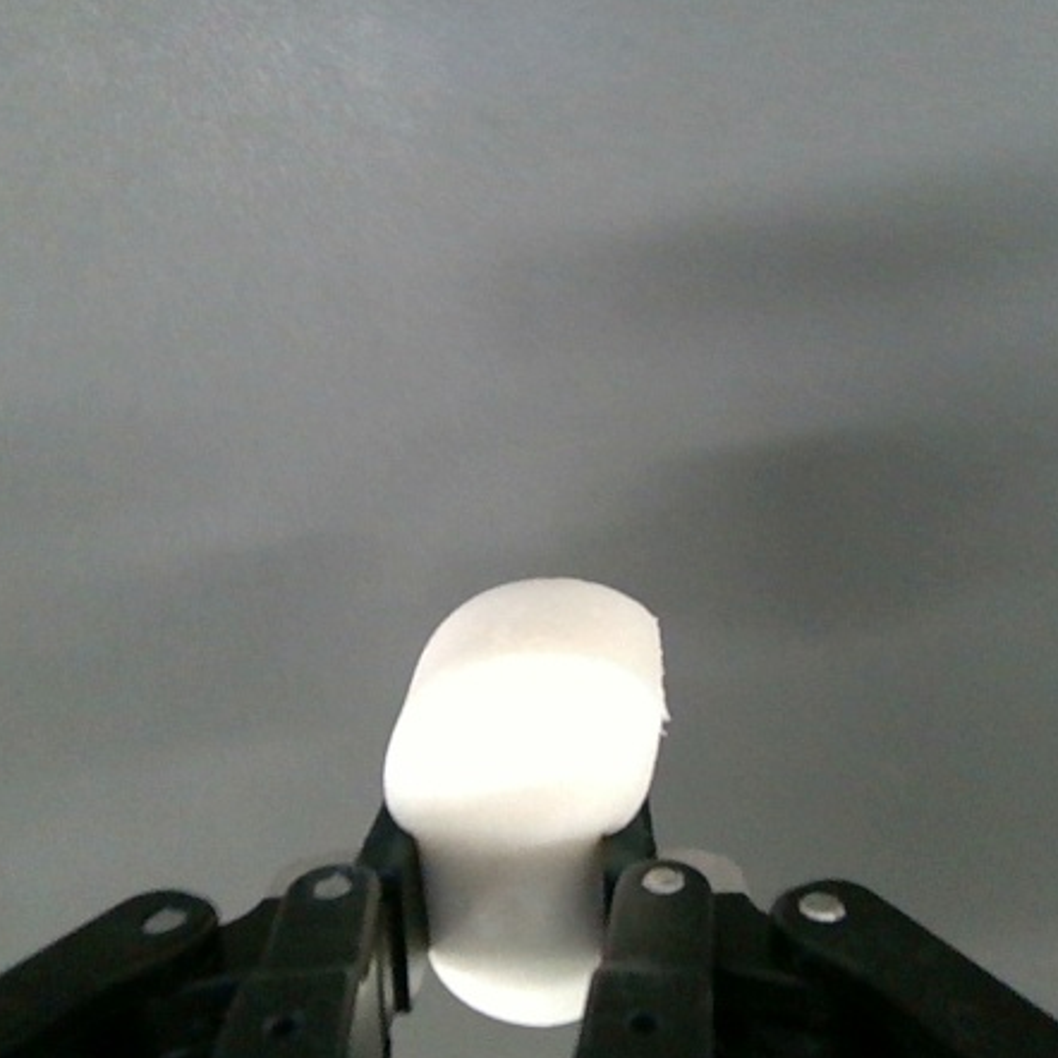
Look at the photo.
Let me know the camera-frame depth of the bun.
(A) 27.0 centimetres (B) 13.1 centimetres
B

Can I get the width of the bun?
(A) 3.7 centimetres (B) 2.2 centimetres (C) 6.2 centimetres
A

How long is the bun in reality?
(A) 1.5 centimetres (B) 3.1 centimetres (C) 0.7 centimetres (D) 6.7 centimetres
D

